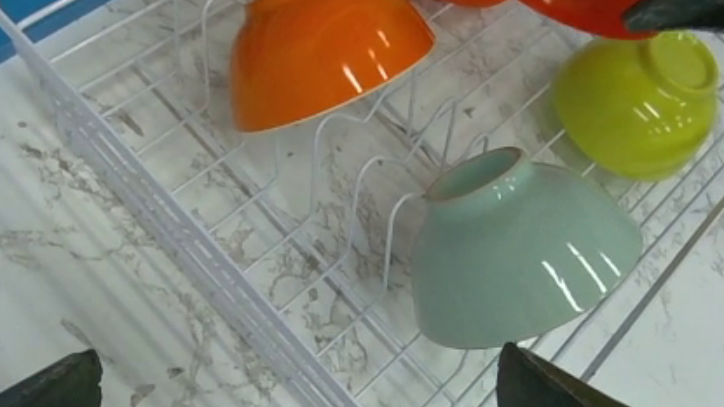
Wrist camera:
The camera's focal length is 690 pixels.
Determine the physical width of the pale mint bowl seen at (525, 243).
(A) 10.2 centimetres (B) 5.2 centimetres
(A)
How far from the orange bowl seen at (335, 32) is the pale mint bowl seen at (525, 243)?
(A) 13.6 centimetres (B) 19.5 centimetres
(A)
